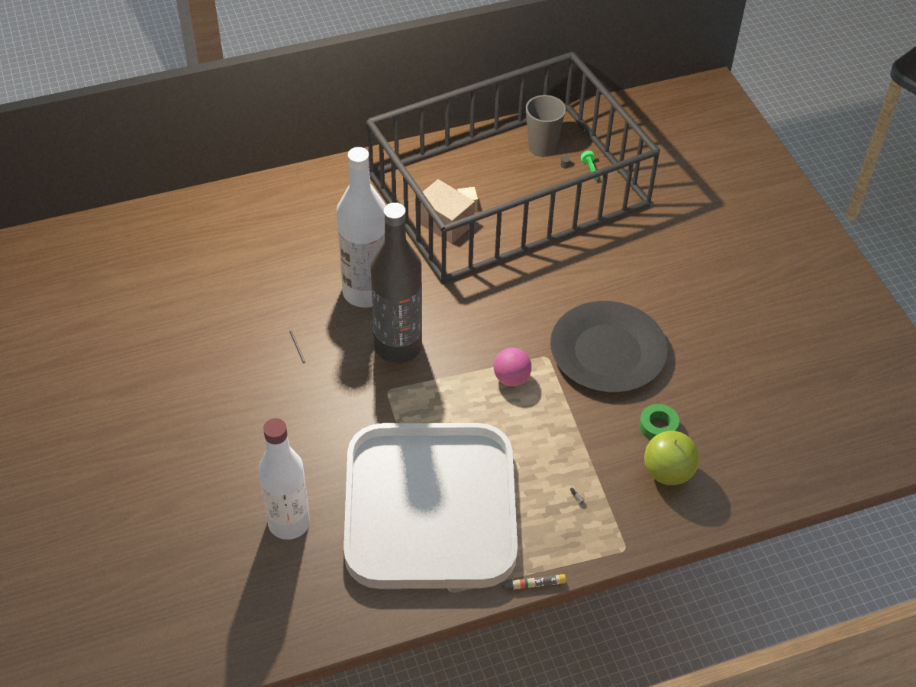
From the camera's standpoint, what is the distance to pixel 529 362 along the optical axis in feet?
6.858

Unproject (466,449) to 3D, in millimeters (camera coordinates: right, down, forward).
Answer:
(13, 159, 2038)

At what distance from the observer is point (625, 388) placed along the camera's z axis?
2099 millimetres

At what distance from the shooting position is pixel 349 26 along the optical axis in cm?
379.0

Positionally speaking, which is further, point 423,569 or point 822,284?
point 822,284

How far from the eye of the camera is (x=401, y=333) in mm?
2089

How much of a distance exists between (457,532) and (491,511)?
0.199 ft

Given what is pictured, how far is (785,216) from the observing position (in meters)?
2.360

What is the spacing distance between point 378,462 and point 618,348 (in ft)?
1.422

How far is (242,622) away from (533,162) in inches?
39.51

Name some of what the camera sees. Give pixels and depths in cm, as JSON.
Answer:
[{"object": "cup", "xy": [544, 124], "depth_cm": 237.0}, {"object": "bottle", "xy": [283, 484], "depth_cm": 183.2}]

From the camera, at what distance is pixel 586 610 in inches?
105.00

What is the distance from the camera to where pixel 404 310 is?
2.047 m

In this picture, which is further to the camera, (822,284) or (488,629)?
(488,629)

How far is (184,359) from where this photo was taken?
214.2 cm

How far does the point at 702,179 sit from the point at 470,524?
0.826 meters

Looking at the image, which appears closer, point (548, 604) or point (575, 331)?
point (548, 604)

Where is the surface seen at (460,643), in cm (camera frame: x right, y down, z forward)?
(0.5, 57.4, 261.8)
